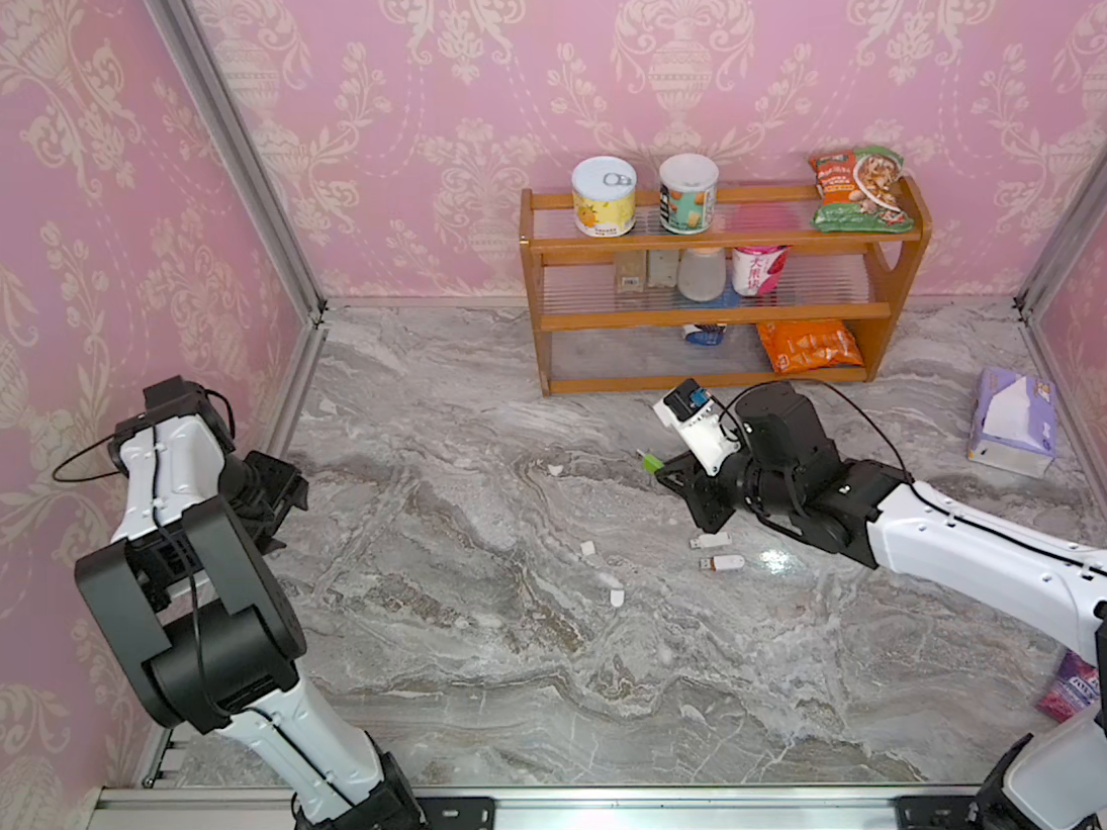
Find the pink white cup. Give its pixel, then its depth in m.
(758, 271), 0.984 m
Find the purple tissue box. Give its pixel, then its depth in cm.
(1015, 428), 99.8 cm
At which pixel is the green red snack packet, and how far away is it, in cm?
(860, 190), 88.9 cm
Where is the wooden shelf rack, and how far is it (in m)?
(763, 294), 1.007 m
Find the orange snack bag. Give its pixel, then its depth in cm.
(794, 346), 111.4 cm
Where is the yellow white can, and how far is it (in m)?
(605, 187), 0.866 m
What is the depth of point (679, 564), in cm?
94.1
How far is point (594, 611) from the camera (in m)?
0.91
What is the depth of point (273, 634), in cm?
49.5
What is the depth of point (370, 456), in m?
1.05
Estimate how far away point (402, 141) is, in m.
1.03
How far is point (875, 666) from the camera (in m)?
0.86
